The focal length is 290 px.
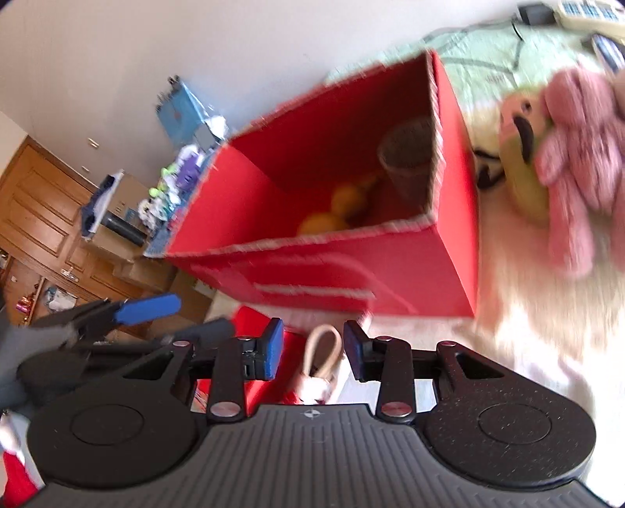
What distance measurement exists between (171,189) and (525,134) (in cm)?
99.4

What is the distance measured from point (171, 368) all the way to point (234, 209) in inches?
12.87

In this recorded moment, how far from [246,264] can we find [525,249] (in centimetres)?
22.6

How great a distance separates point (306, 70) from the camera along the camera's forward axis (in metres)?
0.645

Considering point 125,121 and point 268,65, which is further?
point 125,121

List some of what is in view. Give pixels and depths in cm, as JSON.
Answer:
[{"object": "green plush", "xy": [524, 164], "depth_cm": 17.1}]

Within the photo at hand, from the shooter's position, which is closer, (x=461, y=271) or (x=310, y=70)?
(x=461, y=271)

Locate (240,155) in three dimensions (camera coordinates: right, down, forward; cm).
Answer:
(-10.2, -13.7, 38.6)

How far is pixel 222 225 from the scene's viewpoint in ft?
1.183

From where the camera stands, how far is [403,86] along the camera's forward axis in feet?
0.761

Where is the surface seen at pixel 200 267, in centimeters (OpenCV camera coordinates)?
(-11.0, 1.4, 27.0)

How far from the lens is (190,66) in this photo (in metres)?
0.700

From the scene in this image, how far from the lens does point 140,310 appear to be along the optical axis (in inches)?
7.81

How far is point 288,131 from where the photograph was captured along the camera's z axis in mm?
328

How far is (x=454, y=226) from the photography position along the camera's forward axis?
5.64 inches

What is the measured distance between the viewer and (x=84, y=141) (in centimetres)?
122.6

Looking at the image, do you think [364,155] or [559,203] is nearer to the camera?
[559,203]

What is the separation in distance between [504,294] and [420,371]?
159 millimetres
